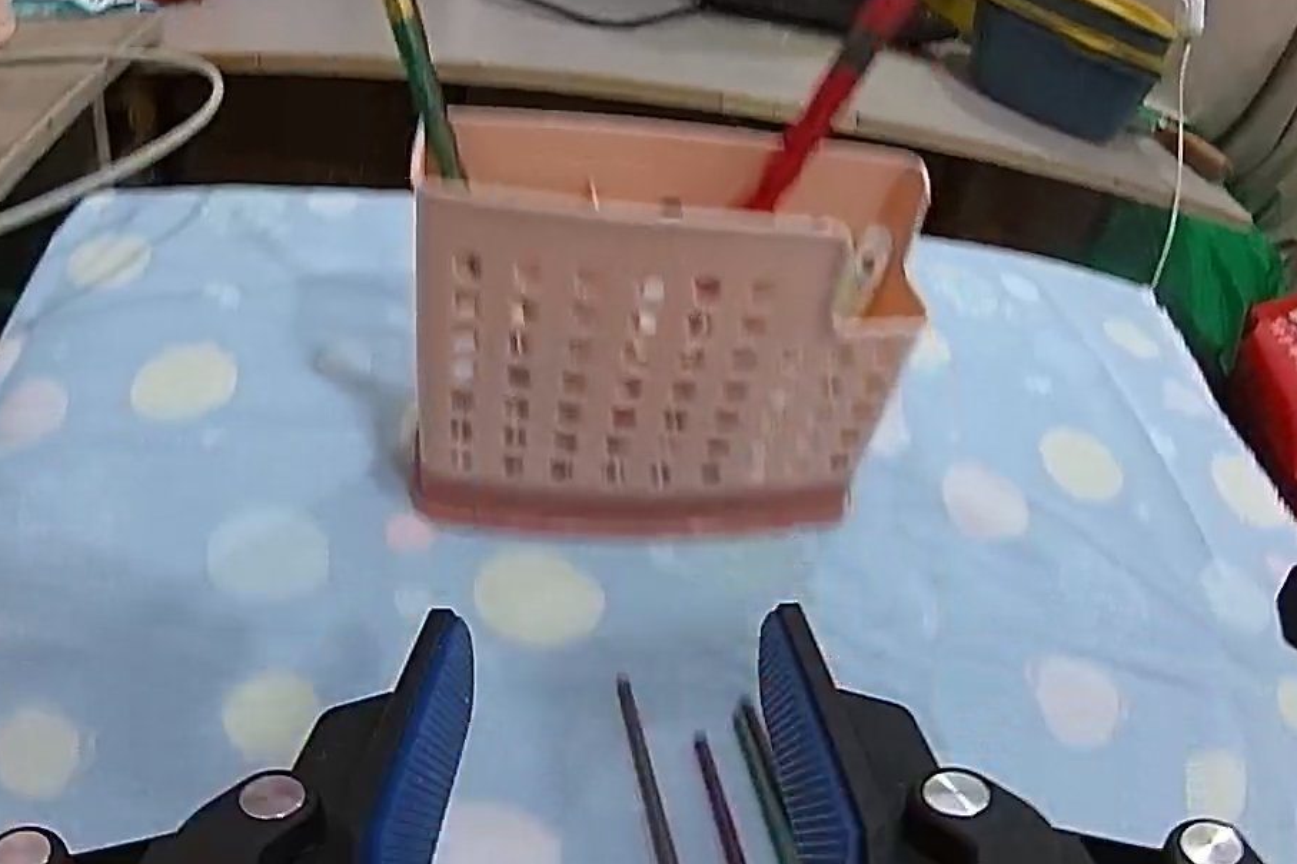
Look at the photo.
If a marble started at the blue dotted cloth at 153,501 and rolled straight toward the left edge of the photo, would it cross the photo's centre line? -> no
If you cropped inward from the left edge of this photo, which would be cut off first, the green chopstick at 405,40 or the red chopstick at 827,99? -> the green chopstick
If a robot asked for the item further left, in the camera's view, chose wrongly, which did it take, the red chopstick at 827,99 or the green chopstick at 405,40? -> the red chopstick
